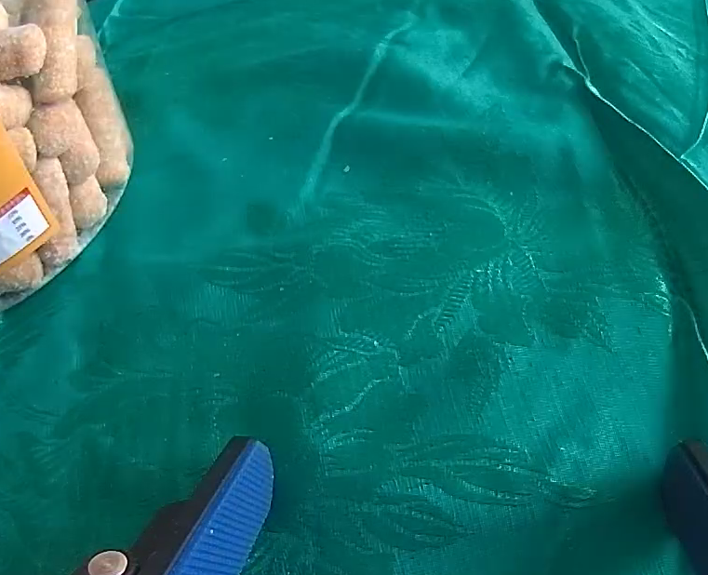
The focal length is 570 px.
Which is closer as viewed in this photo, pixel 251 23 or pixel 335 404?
pixel 335 404

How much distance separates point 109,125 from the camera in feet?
0.604

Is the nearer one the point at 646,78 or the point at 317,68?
the point at 646,78

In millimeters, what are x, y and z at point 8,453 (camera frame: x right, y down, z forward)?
(-99, 44, 136)

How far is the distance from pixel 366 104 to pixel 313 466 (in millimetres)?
133

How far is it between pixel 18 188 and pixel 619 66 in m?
0.220

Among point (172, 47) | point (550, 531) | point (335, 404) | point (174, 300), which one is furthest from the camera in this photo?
point (172, 47)

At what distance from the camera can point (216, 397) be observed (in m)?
0.137

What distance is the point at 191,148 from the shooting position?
0.669 feet

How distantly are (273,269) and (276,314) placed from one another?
16mm

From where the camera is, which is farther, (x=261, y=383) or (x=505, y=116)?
(x=505, y=116)

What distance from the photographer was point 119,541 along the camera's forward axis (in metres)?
0.117

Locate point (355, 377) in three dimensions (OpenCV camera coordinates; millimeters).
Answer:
(0, 21, 135)

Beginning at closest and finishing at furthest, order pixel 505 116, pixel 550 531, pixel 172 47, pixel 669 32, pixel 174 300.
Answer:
pixel 550 531 → pixel 174 300 → pixel 505 116 → pixel 669 32 → pixel 172 47

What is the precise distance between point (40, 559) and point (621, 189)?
192mm

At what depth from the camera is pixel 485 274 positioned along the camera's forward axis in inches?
5.79

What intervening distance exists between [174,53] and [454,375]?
0.220 meters

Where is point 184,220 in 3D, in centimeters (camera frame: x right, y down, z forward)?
(-5.5, -2.1, 17.9)

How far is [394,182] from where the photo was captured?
0.570ft

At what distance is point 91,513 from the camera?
0.402ft

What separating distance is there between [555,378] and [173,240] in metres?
0.119

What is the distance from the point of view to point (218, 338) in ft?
0.487

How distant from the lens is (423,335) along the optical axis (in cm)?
13.9
